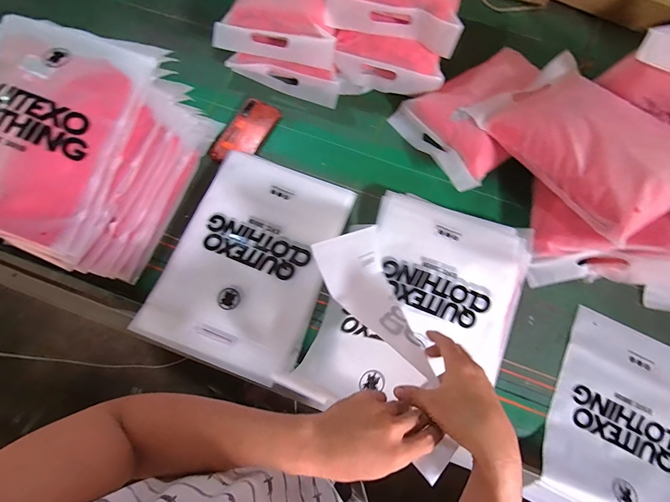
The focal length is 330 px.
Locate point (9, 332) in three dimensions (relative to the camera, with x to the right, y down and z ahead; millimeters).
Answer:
(-1403, 352, 1423)

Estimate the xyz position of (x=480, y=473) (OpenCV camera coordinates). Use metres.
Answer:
(0.142, 0.217, 0.321)

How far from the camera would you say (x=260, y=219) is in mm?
611

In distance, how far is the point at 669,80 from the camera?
51.2 cm

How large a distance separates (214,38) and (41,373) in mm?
1589

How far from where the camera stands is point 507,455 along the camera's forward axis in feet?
1.027

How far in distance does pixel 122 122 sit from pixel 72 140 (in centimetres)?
7.0

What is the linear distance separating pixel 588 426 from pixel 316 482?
0.456 m

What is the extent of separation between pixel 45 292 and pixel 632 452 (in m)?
1.061

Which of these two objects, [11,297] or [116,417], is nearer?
[116,417]

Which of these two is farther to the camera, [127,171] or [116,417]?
[127,171]

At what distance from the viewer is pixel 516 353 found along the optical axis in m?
0.596

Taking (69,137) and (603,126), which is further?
(603,126)

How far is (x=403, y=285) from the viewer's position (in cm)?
56.8

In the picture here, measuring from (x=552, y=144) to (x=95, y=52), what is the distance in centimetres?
72.4

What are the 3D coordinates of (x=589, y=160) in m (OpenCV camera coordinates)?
(0.398, -0.141, 0.516)

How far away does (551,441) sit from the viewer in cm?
53.1

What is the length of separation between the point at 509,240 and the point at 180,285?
58.8 cm

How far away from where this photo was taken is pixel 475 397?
1.119ft

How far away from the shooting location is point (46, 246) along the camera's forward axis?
47.2cm

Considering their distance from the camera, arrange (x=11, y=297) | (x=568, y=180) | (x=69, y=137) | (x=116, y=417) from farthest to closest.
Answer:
1. (x=11, y=297)
2. (x=568, y=180)
3. (x=69, y=137)
4. (x=116, y=417)

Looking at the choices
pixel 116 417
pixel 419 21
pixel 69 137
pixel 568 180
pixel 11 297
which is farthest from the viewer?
pixel 11 297

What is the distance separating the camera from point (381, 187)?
647mm
